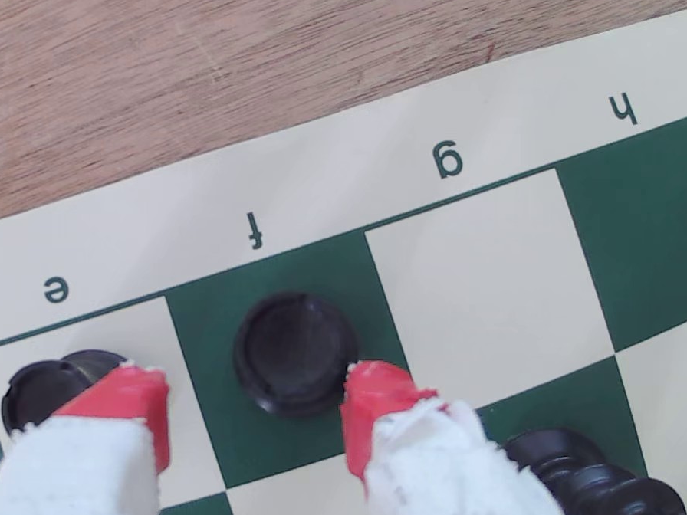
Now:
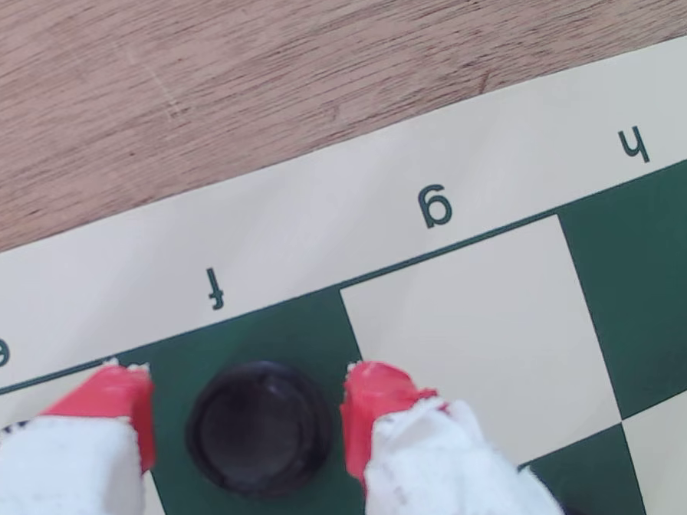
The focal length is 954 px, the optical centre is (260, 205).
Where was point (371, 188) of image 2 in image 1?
[391, 144]
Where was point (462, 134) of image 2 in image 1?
[471, 97]
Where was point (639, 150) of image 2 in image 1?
[627, 114]
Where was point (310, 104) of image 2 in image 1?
[337, 70]
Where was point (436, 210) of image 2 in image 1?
[449, 163]
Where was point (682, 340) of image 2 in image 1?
[668, 282]
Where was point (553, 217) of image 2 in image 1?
[552, 170]
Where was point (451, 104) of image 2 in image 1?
[461, 71]
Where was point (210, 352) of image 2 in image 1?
[252, 283]
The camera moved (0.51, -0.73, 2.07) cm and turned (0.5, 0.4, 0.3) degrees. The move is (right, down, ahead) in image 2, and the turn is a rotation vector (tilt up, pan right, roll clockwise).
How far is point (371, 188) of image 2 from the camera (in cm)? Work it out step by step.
In image 1: (391, 144)
Lens distortion: small
Without the rotation = (391, 144) rotated by (-0.5, -0.4, -0.3) degrees = (384, 152)
Shift in y = 152 - 188 = -36 px
Pixels from centre = 152 - 205 = -53 px
Depth = (focal length * move down - pixels from centre * move ahead) / shift = (954 * (-0.73) - (-53) * 2.07) / (-36) = (-696.42 - (-109.71)) / (-36) = -586.71 / (-36) = 16.3 cm
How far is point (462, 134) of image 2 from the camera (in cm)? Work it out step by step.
In image 1: (471, 97)
Lens distortion: small
Without the rotation = (471, 97) rotated by (-0.5, -0.4, -0.3) degrees = (463, 104)
Shift in y = 104 - 134 = -30 px
Pixels from centre = 104 - 205 = -101 px
Depth = (focal length * move down - pixels from centre * move ahead) / shift = (954 * (-0.73) - (-101) * 2.07) / (-30) = (-696.42 - (-209.07)) / (-30) = -487.35 / (-30) = 16.2 cm
